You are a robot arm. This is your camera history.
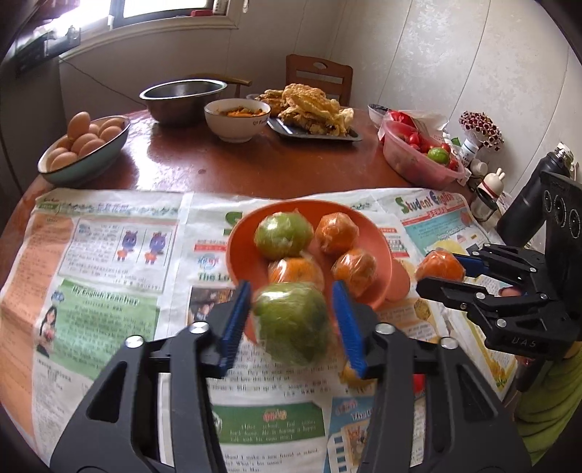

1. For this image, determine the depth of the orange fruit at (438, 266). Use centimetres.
13.9
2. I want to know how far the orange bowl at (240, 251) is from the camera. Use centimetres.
18.9
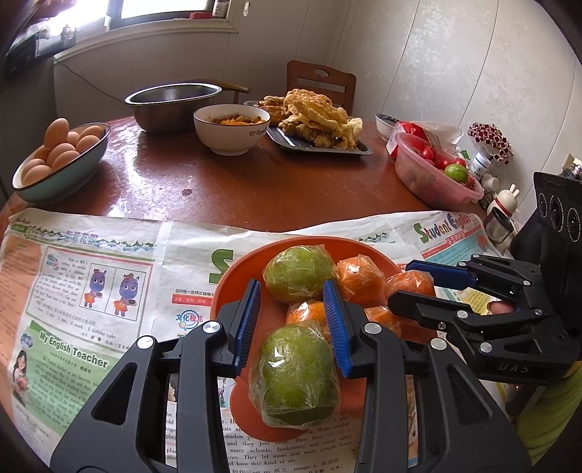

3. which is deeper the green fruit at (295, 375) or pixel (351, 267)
pixel (351, 267)
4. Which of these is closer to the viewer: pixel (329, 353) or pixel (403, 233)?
pixel (329, 353)
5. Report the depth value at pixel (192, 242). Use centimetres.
17.8
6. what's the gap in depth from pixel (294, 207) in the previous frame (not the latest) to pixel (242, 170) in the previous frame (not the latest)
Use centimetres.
7.0
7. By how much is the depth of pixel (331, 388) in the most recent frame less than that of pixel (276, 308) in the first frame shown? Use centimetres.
3.1
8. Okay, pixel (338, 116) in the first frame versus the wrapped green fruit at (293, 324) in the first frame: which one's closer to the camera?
wrapped green fruit at (293, 324) in the first frame
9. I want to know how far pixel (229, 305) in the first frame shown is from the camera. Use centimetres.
9.5
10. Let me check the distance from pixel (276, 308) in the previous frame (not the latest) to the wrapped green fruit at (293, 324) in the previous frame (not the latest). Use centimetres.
1.1
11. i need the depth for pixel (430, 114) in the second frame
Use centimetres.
74.4
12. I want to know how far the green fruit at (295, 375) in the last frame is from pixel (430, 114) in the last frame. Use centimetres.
107.2
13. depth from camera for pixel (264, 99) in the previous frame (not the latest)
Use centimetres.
46.7
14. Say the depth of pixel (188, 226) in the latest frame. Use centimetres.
18.6
